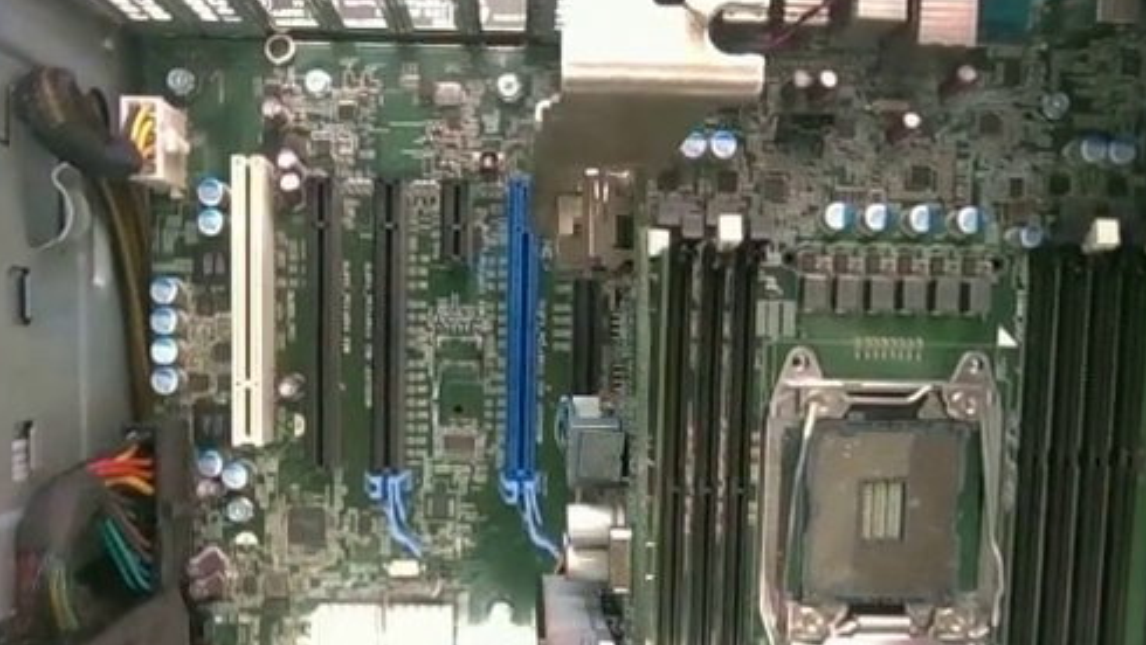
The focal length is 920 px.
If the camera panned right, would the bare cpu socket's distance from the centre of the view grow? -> No
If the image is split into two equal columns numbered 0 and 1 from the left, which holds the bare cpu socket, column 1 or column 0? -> Column 1
